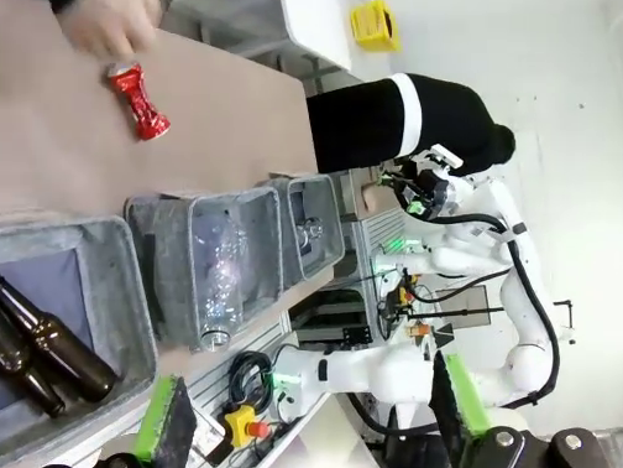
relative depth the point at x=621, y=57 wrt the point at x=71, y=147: 86.9 inches
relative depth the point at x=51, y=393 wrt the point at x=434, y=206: -22.4 inches
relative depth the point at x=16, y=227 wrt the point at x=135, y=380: -6.4 inches
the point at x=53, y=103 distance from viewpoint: 20.0 inches
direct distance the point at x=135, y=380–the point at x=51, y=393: 4.9 inches
